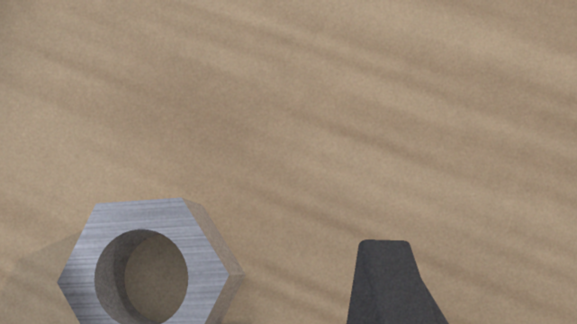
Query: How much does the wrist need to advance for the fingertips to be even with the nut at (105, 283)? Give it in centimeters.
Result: 1.2 cm
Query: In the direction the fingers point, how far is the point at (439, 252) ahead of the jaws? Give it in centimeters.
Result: 1.3 cm
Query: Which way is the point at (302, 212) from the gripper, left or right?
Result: right
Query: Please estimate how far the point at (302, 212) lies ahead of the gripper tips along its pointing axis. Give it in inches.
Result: 0.8 in
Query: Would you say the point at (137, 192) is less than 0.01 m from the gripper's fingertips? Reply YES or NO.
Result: NO
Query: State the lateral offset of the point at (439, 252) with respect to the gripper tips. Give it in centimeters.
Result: 4.8 cm to the right
